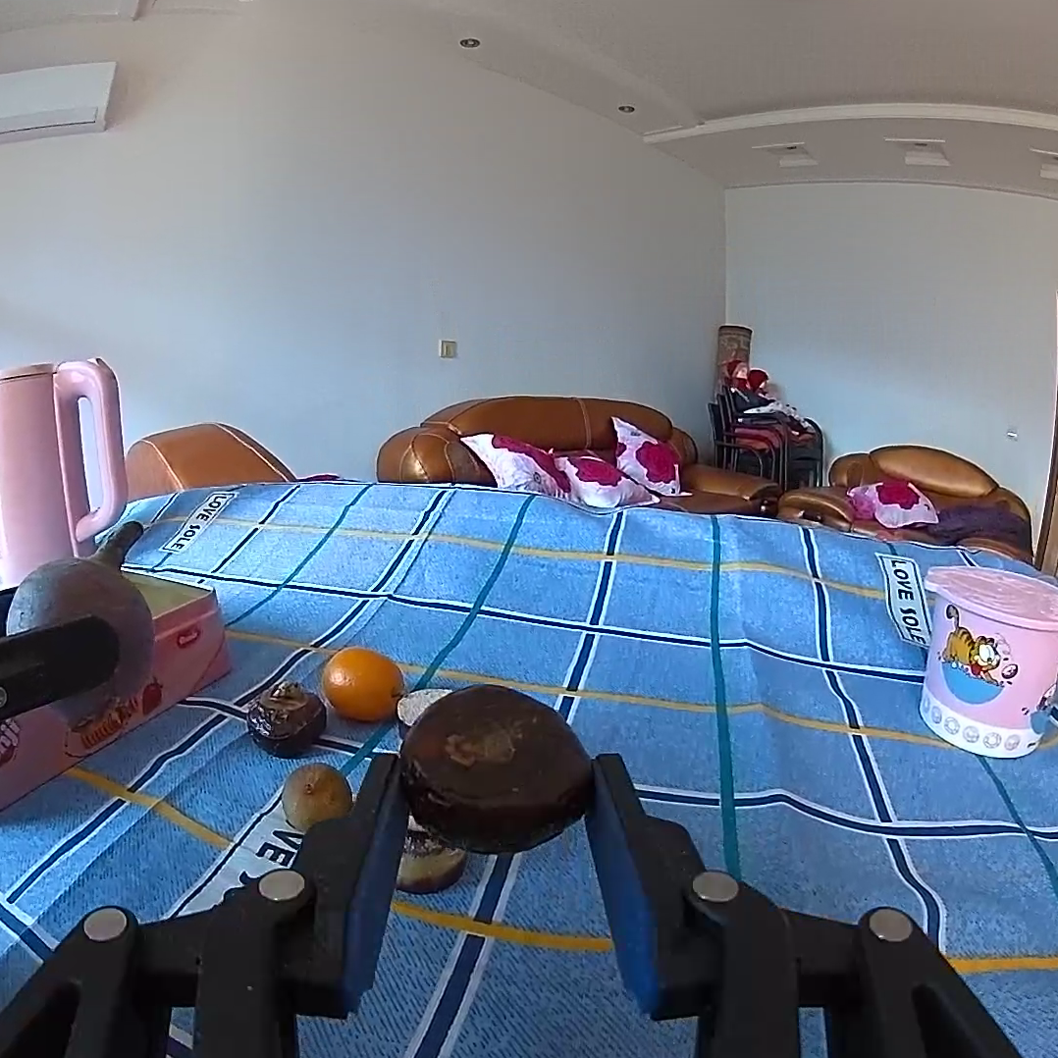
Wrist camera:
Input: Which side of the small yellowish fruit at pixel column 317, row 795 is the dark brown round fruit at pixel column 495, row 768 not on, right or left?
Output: Left.
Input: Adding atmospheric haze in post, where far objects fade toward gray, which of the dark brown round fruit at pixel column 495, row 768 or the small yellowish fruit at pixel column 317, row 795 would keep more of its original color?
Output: The dark brown round fruit.
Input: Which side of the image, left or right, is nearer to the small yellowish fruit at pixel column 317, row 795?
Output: Left.
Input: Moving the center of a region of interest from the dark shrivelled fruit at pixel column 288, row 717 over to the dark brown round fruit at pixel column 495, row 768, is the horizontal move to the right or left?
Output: Right.
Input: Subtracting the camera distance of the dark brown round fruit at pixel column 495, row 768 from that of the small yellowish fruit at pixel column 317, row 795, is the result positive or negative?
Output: Positive.
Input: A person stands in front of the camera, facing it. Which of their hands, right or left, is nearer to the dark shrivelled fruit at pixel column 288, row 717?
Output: Right.
